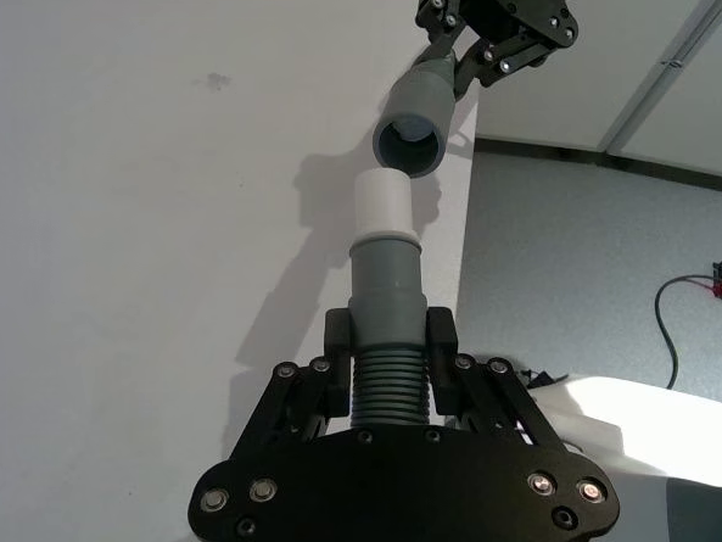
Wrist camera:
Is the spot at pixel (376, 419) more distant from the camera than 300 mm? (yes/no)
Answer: No
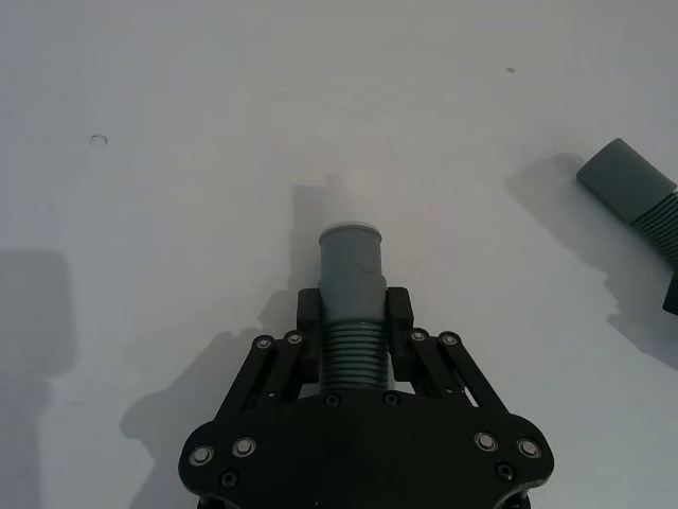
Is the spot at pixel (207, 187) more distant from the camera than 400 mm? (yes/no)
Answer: No
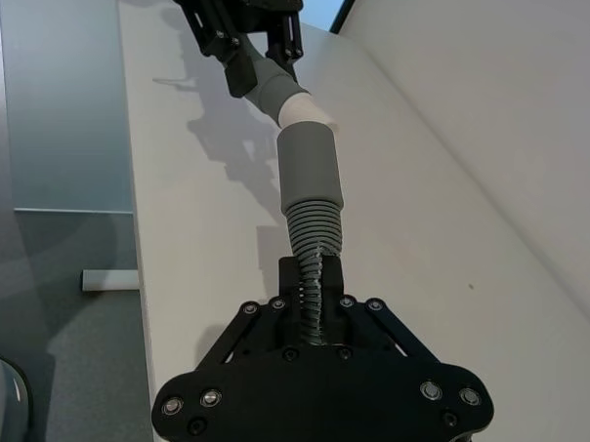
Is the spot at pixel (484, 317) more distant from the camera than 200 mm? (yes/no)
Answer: Yes
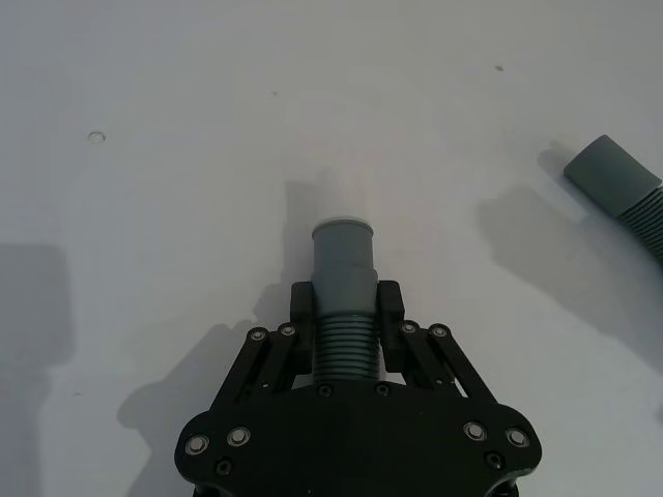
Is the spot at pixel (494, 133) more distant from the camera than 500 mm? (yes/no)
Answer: No
